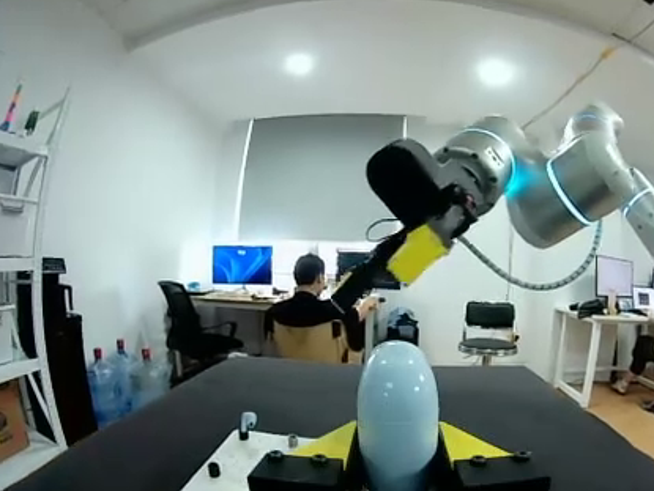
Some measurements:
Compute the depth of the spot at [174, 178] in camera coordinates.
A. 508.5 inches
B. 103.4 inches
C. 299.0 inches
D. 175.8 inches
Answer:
B. 103.4 inches
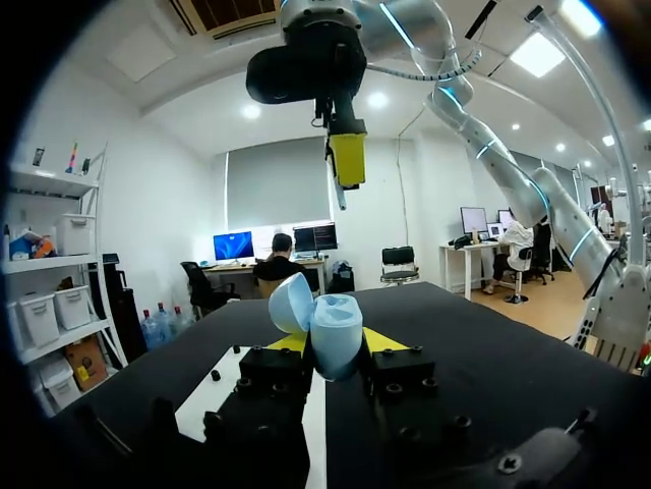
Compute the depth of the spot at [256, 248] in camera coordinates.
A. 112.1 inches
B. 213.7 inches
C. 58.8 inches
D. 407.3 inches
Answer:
A. 112.1 inches
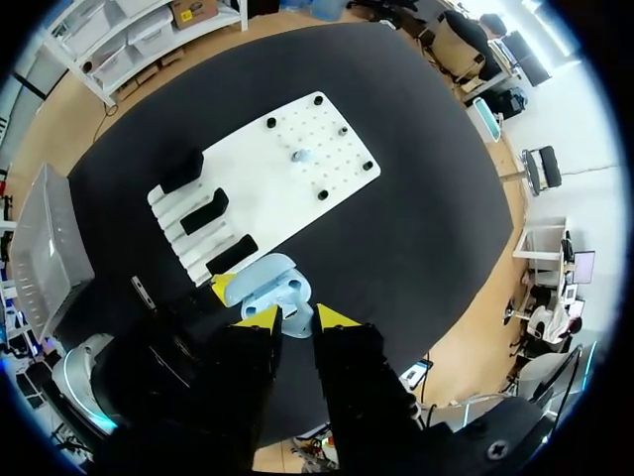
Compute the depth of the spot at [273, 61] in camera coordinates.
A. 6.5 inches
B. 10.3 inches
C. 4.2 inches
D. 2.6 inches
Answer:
B. 10.3 inches
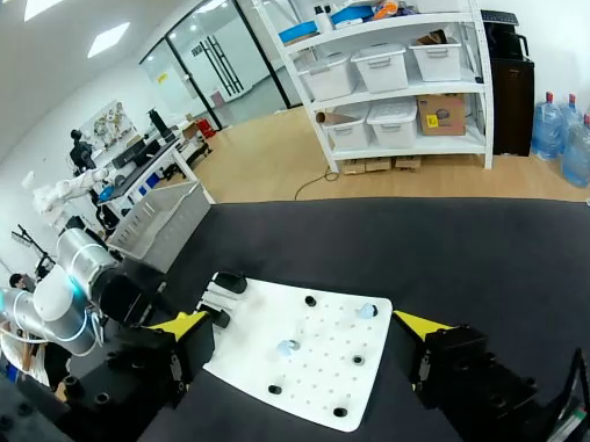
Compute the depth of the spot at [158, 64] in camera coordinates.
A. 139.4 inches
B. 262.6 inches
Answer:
A. 139.4 inches
